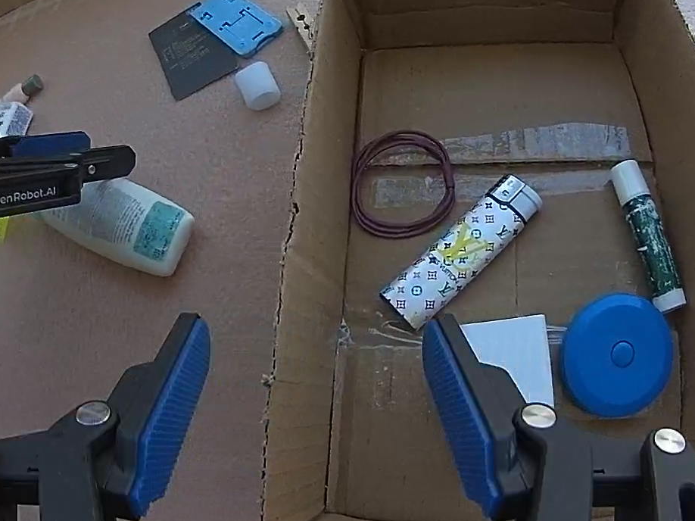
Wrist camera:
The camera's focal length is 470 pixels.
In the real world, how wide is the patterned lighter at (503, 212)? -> 2.2 cm.
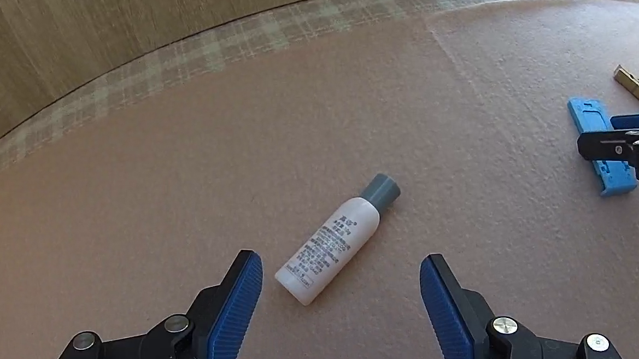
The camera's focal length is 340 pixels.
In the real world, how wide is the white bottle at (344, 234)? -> 2.0 cm.
